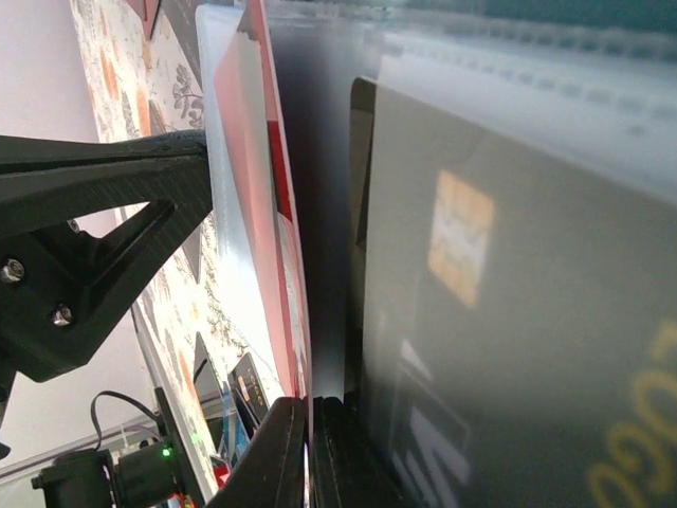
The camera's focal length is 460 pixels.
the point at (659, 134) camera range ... 4.0 centimeters
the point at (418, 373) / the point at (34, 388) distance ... 81.7 centimeters
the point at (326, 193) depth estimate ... 9.1 centimeters
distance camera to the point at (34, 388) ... 69.0 centimeters
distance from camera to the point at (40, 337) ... 13.1 centimeters
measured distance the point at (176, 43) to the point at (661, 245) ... 16.9 centimeters
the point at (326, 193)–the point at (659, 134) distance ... 5.9 centimeters
